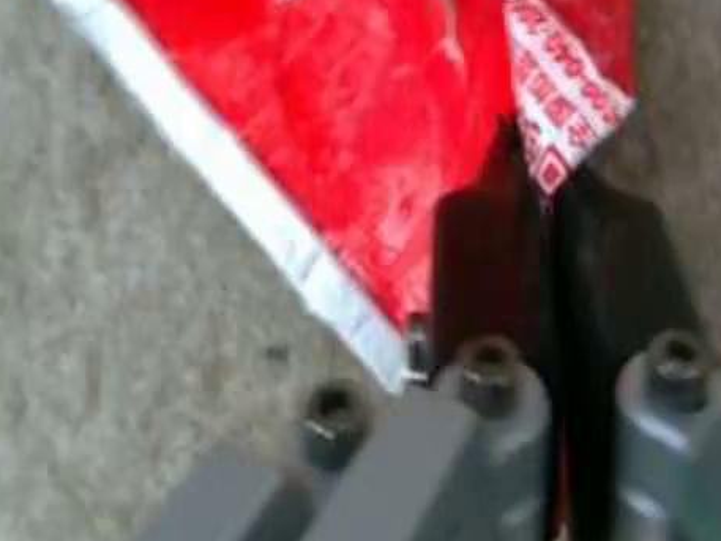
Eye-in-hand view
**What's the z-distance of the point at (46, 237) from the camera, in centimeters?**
19.0 centimeters.

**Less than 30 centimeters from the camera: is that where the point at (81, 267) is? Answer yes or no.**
Yes.

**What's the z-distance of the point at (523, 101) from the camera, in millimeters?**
122 millimeters.

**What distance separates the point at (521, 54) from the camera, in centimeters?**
12.3 centimeters.

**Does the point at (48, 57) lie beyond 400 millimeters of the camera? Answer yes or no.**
No.

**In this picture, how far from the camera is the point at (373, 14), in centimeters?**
14.3 centimeters.

